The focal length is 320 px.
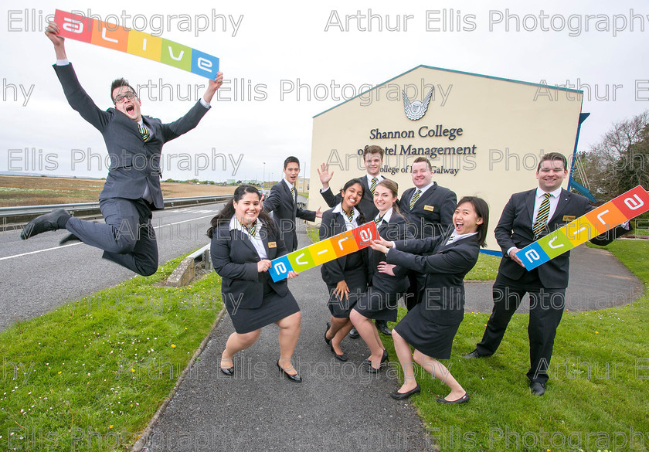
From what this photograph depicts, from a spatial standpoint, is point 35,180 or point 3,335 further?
point 35,180

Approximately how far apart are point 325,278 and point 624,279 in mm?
11851

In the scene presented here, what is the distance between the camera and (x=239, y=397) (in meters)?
3.31

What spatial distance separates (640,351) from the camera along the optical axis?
4660 mm

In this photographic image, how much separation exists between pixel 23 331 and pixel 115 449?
267cm

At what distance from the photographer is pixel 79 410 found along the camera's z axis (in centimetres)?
283

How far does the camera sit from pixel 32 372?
324 cm

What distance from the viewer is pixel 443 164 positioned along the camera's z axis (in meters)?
16.3

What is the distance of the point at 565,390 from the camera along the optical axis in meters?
3.57

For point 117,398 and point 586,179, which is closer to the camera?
point 117,398

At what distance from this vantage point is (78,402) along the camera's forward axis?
294 centimetres

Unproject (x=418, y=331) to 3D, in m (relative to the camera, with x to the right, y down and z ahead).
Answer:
(0.96, 1.08, 3.27)

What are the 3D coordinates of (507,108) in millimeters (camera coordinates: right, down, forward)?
(8203, -5250, 14383)

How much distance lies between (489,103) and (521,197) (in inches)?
519

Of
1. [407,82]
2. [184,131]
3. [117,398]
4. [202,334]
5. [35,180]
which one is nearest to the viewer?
[117,398]

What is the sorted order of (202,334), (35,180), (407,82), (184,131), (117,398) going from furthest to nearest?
(35,180)
(407,82)
(202,334)
(184,131)
(117,398)

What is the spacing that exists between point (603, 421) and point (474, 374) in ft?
3.83

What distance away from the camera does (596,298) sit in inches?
318

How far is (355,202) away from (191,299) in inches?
136

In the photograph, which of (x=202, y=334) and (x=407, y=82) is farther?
(x=407, y=82)

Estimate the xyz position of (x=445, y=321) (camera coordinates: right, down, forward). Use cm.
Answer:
(119, 94, 317)

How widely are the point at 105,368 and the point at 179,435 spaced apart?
1.37 metres

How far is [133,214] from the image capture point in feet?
10.5
